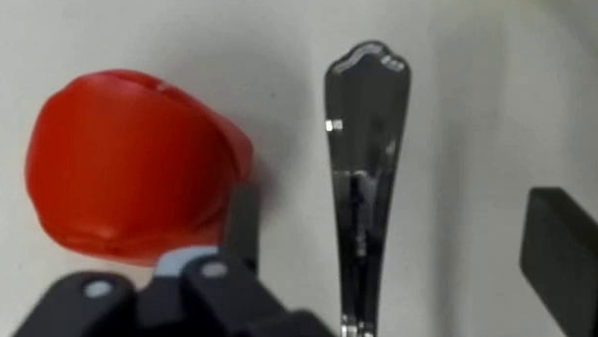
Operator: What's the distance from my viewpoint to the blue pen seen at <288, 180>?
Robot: Not visible
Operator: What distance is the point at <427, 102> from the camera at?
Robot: Around 21.3 centimetres
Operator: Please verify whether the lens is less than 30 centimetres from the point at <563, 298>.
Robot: Yes
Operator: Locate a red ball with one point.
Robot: <130, 165>
